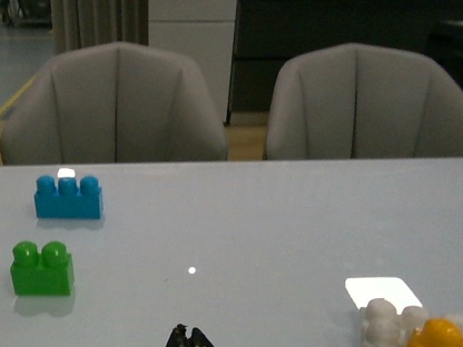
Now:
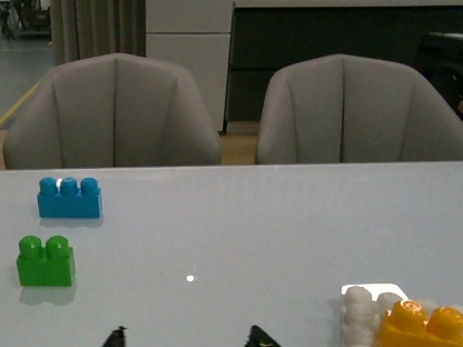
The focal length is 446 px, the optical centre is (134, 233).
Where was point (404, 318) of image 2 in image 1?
[436, 339]
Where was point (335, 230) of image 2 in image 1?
[351, 233]
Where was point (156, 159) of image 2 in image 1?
[160, 154]
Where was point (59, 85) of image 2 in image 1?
[58, 75]
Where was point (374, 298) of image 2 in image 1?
[399, 312]
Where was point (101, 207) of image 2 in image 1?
[102, 207]
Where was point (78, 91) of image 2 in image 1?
[78, 83]
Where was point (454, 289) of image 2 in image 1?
out of view
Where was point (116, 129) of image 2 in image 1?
[118, 122]
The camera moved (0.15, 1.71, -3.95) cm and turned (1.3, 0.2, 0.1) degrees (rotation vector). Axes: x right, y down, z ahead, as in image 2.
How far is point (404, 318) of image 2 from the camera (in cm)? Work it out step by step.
Match in image 1: (436, 339)
Lens distortion: small
With the camera's turn undone = (436, 339) rotated by (-1.3, -0.2, -0.1) degrees = (436, 349)
Parallax in x = 436 - 404 = 32 px
Pixels from centre = 436 - 134 = 302 px
Depth = (focal length * move right - pixels from centre * move ahead) / parallax = (446 * 0.15 - 302 * (-3.95)) / 32 = (66.9 - (-1192.9)) / 32 = 1259.8 / 32 = 39.4 cm
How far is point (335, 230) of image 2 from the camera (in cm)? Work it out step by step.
Match in image 1: (351, 233)
Lens distortion: small
With the camera's turn undone = (351, 233) rotated by (-1.3, -0.2, -0.1) degrees = (349, 243)
Parallax in x = 349 - 335 = 14 px
Pixels from centre = 349 - 134 = 215 px
Depth = (focal length * move right - pixels from centre * move ahead) / parallax = (446 * 0.15 - 215 * (-3.95)) / 14 = (66.9 - (-849.25)) / 14 = 916.15 / 14 = 65.4 cm
